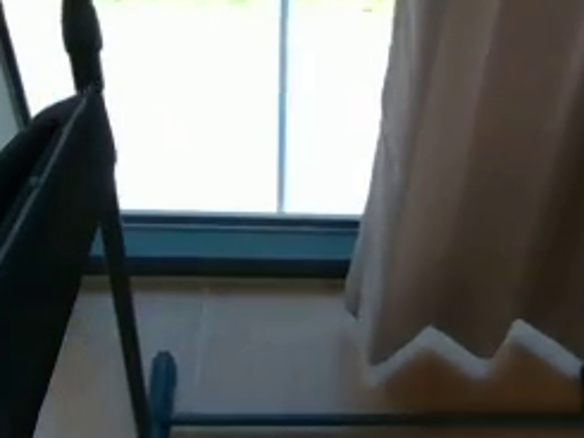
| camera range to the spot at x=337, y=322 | 1.471 m |
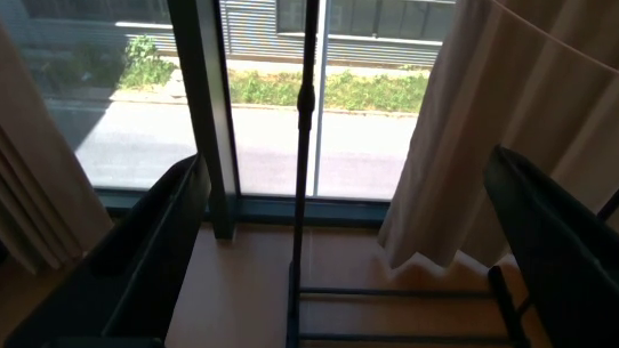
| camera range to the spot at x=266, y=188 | 1.520 m |
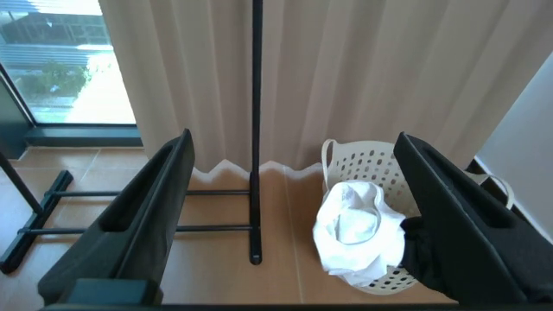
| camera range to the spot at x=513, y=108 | 1.070 m |
